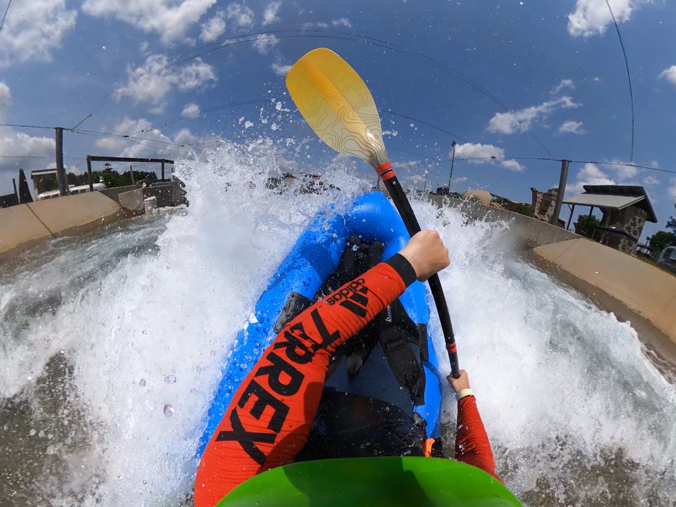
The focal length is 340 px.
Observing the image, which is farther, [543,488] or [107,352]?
[107,352]

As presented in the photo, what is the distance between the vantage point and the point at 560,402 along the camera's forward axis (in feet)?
8.73

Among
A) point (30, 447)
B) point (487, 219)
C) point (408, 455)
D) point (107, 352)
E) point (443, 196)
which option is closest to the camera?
point (408, 455)

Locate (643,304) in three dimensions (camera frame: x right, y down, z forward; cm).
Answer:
(392, 65, 431)

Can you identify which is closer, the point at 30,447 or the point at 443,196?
the point at 30,447

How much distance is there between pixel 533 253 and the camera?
6.20 metres

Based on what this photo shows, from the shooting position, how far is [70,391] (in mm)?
2338

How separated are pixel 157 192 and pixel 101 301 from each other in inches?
226

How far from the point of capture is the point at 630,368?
3.28 metres

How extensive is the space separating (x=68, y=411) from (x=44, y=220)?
426cm

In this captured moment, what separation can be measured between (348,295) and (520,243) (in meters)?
6.34

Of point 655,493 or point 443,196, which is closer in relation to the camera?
point 655,493

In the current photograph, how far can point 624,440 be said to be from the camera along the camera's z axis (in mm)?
2477

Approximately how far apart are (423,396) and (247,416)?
3.55ft

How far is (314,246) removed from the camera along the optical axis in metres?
2.32

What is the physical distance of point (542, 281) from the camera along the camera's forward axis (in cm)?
506

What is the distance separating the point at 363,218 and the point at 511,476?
1.96 metres

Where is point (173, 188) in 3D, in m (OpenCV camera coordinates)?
(-4.22, -1.65, 8.60)

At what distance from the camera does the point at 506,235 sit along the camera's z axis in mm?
6594

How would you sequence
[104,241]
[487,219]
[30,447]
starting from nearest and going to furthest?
[30,447]
[104,241]
[487,219]

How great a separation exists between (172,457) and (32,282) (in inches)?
129

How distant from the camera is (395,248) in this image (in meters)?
2.51

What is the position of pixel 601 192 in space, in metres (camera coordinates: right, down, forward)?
(6.31, -1.47, 8.05)
